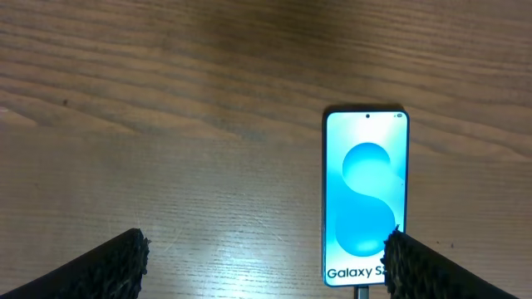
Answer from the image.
remaining gripper advance to the phone at [365, 195] (centimetres)? Answer: ~12.2 cm
So if I just push forward from here, do I pass within 4 cm of the phone at [365, 195]? Write 1 for yes and 0 for no. Answer: 0
